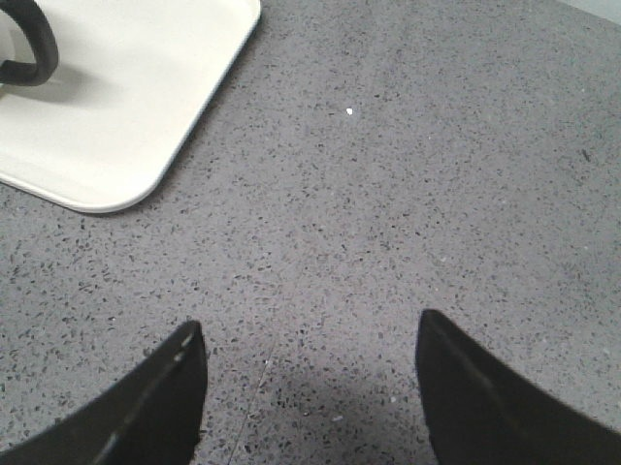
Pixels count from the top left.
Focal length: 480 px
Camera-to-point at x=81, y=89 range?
0.299 metres
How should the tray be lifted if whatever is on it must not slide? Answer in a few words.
Slowly, keeping it level
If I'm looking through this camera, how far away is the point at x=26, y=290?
0.234 metres
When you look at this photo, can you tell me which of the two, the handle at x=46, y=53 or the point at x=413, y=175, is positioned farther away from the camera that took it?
the point at x=413, y=175
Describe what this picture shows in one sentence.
A pale tray with a partly visible item with a dark curved part sits in the upper left corner of a grey speckled surface, with two dark gripper fingers at the bottom.
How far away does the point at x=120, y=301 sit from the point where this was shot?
0.240 metres
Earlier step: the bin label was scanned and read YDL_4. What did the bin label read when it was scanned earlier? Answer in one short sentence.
The bin label read YDL_4.
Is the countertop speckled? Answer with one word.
Yes
